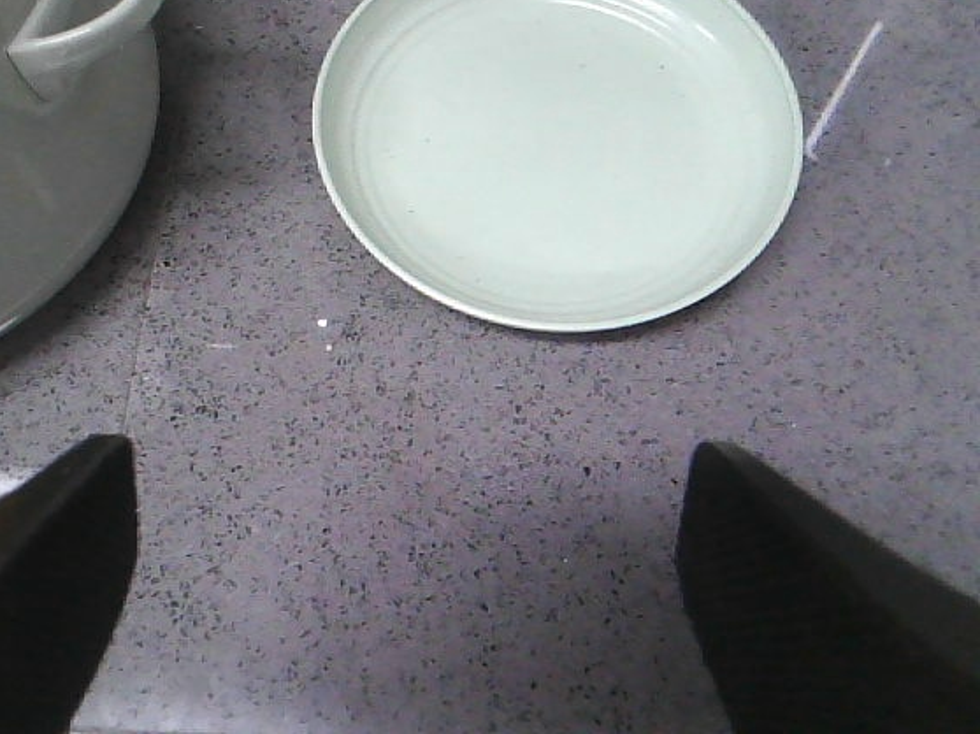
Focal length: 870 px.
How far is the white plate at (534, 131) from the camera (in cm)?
34.7
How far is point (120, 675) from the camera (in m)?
0.30
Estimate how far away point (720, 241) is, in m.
0.34
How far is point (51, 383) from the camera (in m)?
0.34
